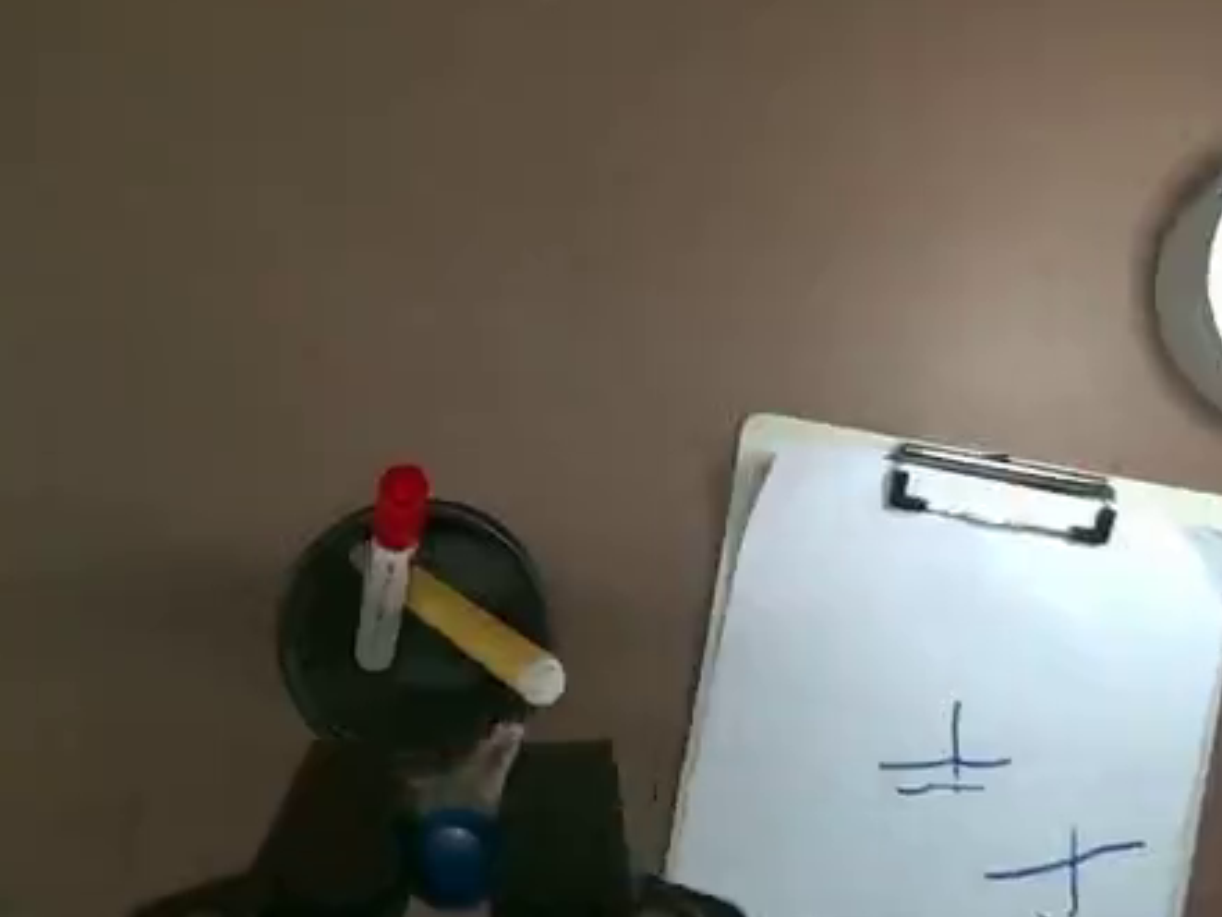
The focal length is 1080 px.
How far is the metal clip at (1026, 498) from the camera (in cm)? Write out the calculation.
Physical span ≈ 9.9 cm
Edge pixels: (885, 473), (1114, 514)
Span in pixels = √((1114 − 885)² + (514 − 473)²) = 233 px
Distance = focal length × physical span ÷ span in pixels = 1080 × 9.9 ÷ 233 = 45.9 cm
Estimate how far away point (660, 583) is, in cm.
44.7
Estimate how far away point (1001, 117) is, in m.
0.45
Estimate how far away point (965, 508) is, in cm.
44.4
